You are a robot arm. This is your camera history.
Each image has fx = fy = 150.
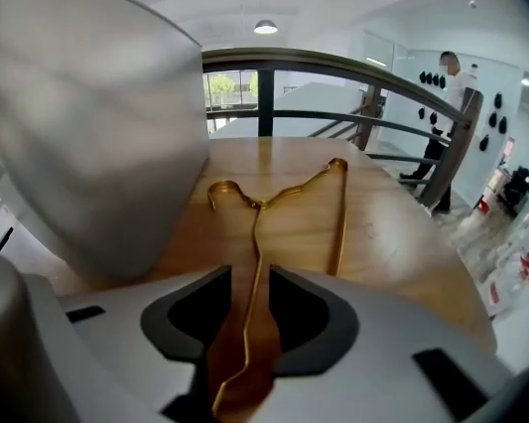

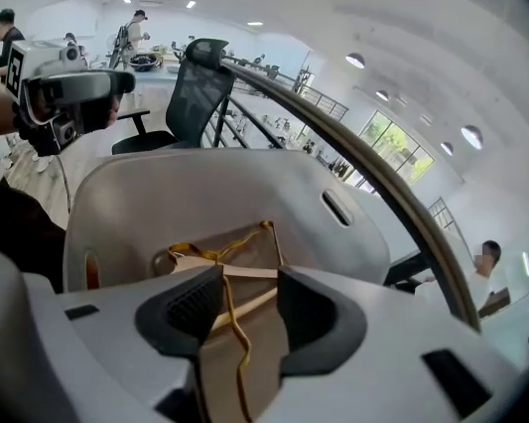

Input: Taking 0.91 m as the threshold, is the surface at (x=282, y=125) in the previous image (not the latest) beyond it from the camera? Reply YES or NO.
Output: YES
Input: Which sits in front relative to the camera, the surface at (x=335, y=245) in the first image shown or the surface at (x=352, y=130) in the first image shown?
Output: surface at (x=335, y=245) in the first image shown
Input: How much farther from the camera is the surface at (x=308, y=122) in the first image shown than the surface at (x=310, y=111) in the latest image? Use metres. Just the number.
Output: 1.38
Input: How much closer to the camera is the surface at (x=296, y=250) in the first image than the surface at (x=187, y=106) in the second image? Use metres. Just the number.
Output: 0.58
